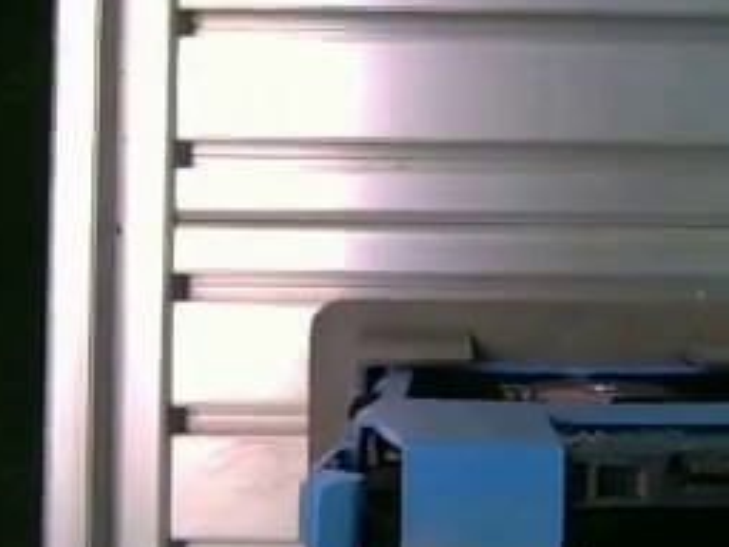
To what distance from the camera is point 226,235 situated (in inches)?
13.67

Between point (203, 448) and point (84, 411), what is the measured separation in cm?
3.7

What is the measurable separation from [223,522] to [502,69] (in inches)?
6.30

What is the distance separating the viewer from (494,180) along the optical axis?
0.340 metres

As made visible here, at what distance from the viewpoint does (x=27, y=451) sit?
1.192 metres

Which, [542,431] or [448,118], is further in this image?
[448,118]

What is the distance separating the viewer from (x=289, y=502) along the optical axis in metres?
0.347

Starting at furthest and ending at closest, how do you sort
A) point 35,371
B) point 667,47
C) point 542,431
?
point 35,371 > point 667,47 > point 542,431

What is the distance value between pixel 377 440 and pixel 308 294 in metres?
0.143

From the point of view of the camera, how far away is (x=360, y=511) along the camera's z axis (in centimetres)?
18.3

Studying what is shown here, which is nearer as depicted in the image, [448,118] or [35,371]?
[448,118]

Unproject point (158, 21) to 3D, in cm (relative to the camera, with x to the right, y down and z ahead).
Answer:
(-6.2, -7.7, 34.5)

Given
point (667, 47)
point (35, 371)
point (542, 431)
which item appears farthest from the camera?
point (35, 371)

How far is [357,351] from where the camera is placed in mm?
336

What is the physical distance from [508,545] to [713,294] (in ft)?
0.584

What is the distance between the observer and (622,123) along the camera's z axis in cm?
33.6

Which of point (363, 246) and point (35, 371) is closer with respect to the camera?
point (363, 246)

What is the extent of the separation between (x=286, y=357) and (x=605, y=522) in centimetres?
17.3

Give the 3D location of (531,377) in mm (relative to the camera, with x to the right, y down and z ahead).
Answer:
(44, 27, 294)

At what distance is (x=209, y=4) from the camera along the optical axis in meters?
0.345

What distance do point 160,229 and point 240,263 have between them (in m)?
0.026

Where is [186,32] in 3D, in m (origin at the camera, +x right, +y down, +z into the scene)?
(-0.054, -0.074, 0.348)

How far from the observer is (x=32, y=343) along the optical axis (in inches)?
46.71
